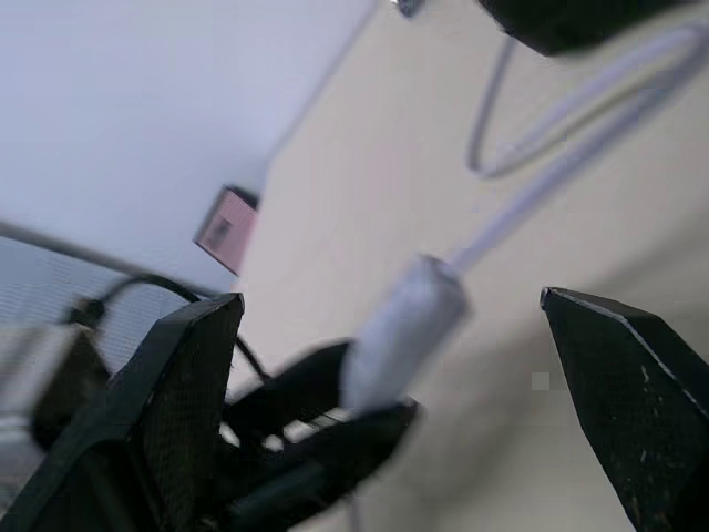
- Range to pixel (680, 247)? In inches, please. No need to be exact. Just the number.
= 5
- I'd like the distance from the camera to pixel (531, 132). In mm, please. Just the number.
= 218
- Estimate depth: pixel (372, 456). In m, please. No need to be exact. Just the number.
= 0.13
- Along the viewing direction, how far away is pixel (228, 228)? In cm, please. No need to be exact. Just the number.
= 93
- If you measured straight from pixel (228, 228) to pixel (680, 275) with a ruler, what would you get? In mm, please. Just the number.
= 880
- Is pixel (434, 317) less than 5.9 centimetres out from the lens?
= no
